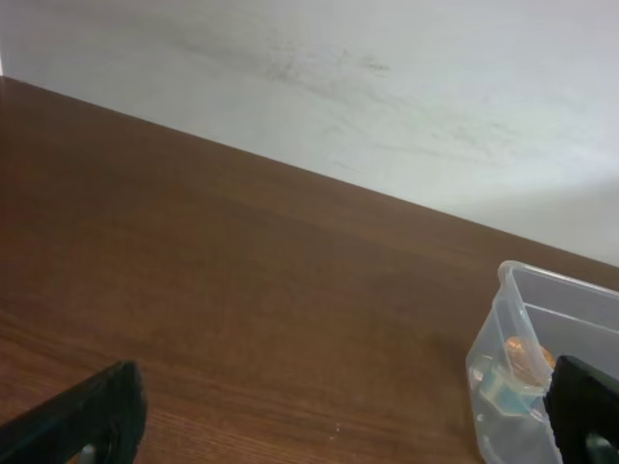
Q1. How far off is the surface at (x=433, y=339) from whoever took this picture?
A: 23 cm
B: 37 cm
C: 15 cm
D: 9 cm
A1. B: 37 cm

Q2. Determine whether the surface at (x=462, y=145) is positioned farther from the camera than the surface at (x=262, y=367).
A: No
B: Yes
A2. B: Yes

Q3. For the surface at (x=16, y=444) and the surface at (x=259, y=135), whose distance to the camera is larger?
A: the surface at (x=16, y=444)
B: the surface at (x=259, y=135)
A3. B: the surface at (x=259, y=135)

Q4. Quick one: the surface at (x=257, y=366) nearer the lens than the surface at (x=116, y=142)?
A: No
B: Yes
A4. B: Yes

